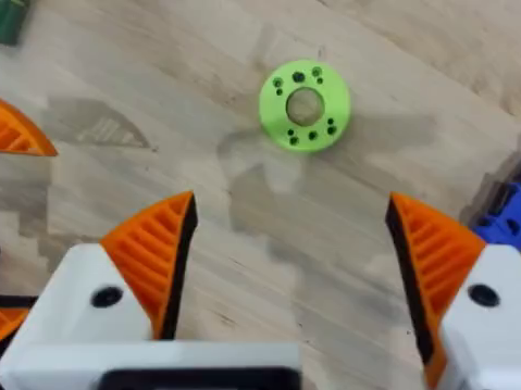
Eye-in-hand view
Query: I'd like to know the width of the lime-green round disc located at x=306, y=139.
A. 0.041 metres B. 0.187 metres C. 0.088 metres
Result: C
